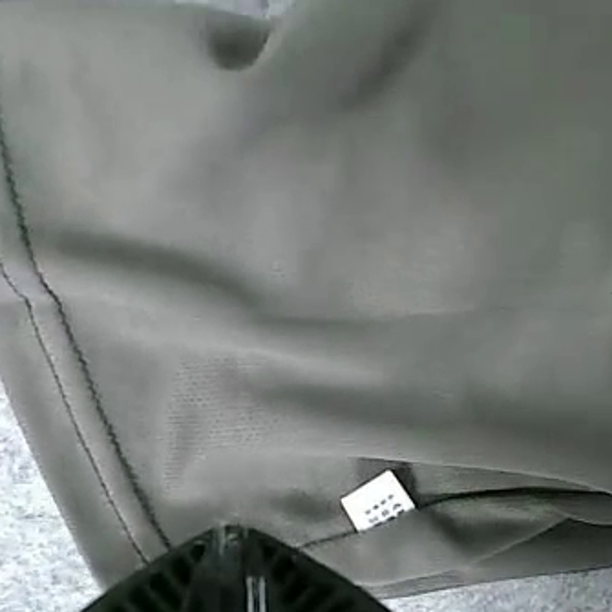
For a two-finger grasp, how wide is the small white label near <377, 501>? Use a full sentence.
The estimated width of the small white label near <377, 501> is 1.5 cm.
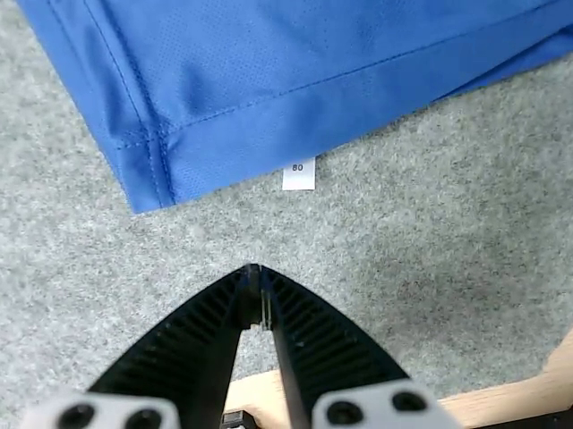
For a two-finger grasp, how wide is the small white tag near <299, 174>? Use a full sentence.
The estimated width of the small white tag near <299, 174> is 1.4 cm.
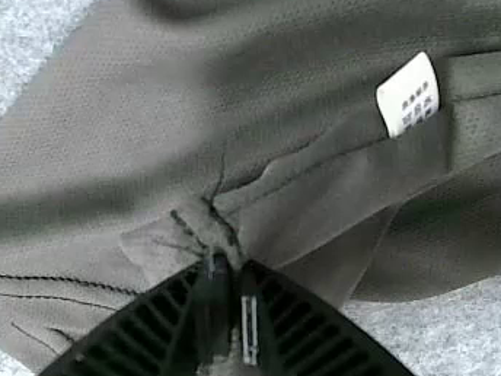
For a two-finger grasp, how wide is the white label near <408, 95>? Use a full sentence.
The estimated width of the white label near <408, 95> is 1.6 cm.
